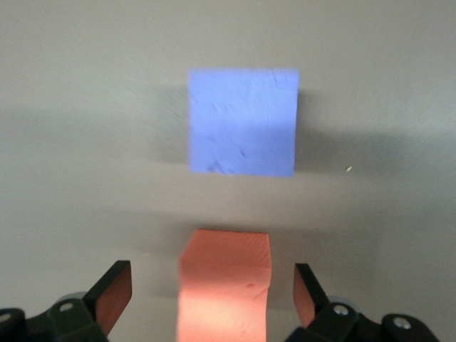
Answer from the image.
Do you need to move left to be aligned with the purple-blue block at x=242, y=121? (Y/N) N
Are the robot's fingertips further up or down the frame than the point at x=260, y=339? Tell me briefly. The robot's fingertips are further up in the frame.
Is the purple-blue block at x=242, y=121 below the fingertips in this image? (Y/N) N.
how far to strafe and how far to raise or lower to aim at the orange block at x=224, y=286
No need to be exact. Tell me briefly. Just 7 mm right and 13 mm down.
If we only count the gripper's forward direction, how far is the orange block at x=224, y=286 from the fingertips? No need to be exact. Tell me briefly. Something like 16 mm.
